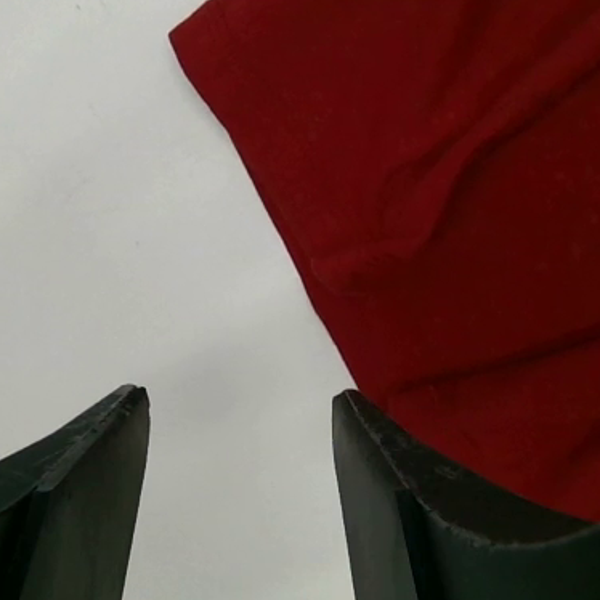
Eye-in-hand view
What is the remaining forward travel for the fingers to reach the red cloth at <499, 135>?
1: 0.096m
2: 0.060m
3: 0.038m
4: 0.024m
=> 1
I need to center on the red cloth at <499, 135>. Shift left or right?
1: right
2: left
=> 1
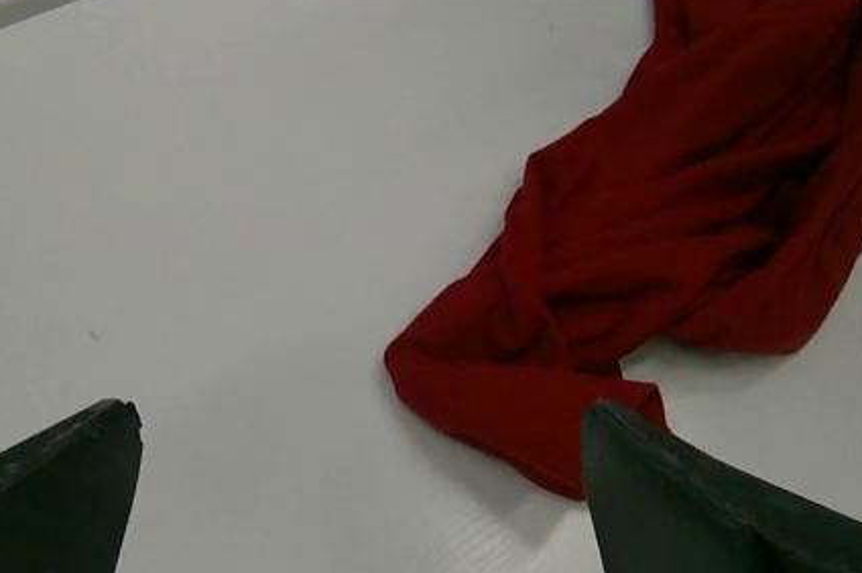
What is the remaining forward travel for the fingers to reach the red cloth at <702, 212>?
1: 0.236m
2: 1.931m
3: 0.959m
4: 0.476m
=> 1
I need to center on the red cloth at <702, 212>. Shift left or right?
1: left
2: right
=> 2
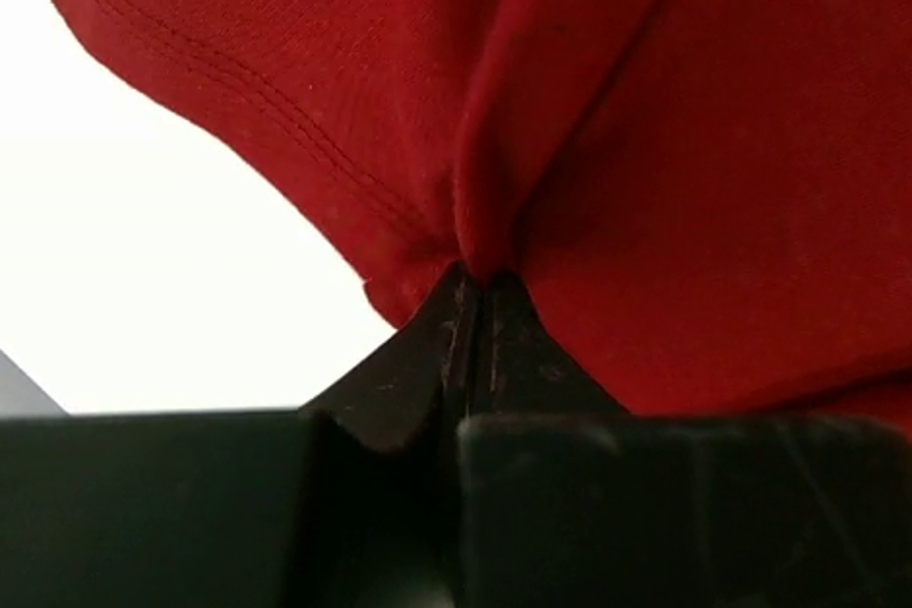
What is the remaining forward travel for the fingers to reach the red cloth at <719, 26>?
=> 0.011m
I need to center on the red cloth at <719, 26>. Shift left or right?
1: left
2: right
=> 2
